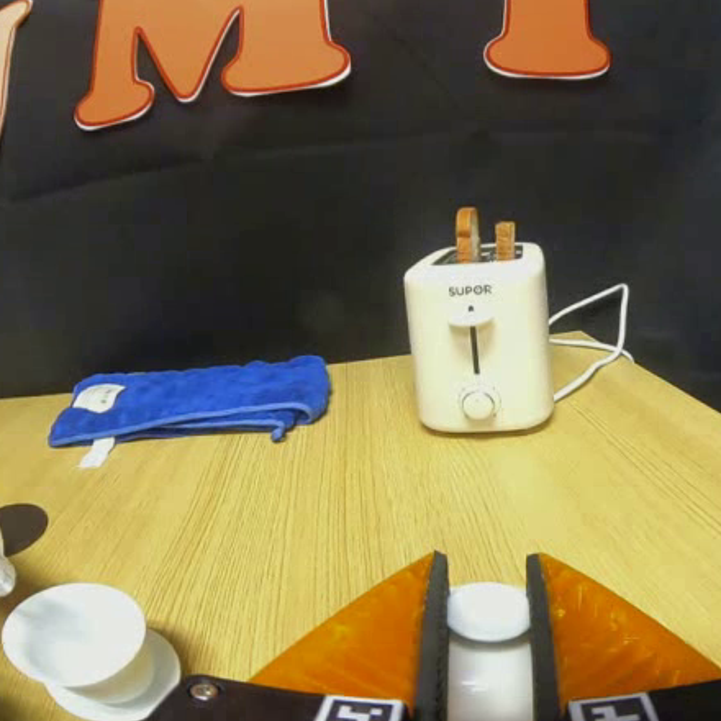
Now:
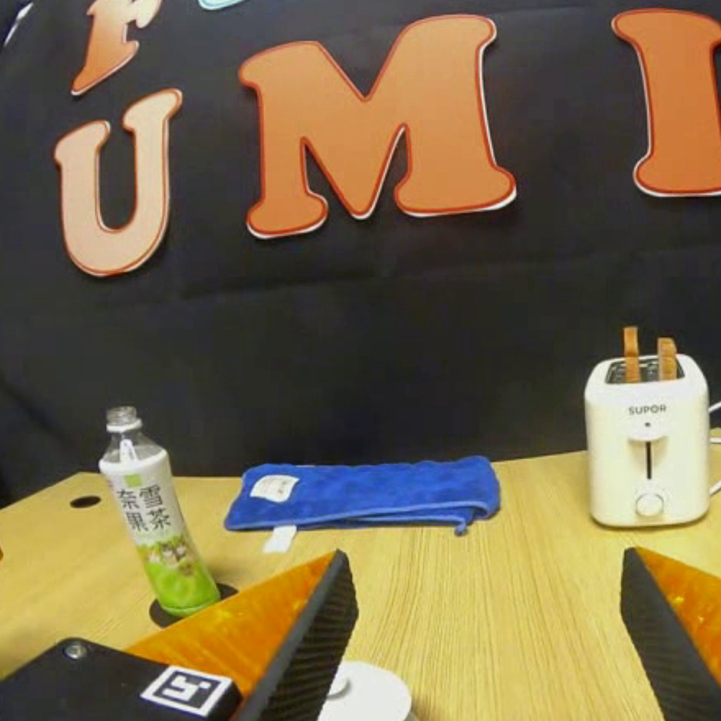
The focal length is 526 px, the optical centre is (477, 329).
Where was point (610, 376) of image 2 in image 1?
[441, 259]
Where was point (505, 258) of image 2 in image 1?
[337, 138]
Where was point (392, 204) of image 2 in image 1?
[219, 85]
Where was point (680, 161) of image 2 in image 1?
[537, 43]
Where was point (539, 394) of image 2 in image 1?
[373, 290]
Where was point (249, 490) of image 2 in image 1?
[74, 402]
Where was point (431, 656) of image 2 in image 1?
[216, 581]
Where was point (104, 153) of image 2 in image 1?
out of view
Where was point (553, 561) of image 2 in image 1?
[370, 472]
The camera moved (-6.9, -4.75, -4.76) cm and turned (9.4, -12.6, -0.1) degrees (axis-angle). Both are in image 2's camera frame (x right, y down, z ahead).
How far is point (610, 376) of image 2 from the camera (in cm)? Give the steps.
In image 1: (441, 259)
Lens distortion: too large to triangulate
Depth by eye ~ 58.7 cm
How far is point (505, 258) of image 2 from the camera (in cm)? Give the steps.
In image 1: (337, 138)
Lens distortion: too large to triangulate
Depth by eye ~ 66.6 cm
